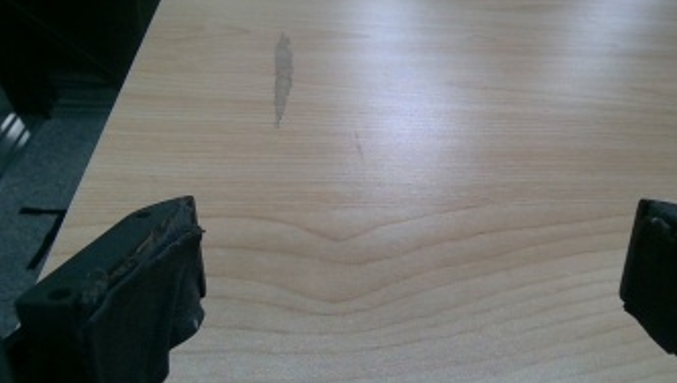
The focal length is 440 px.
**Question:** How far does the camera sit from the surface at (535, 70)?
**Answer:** 26.3 cm.

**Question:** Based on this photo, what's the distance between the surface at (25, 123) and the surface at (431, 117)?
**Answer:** 147.3 cm.

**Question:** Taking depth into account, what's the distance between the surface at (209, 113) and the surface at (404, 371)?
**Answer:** 14.3 cm.

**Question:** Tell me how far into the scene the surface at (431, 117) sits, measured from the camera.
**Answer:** 21.7 cm.

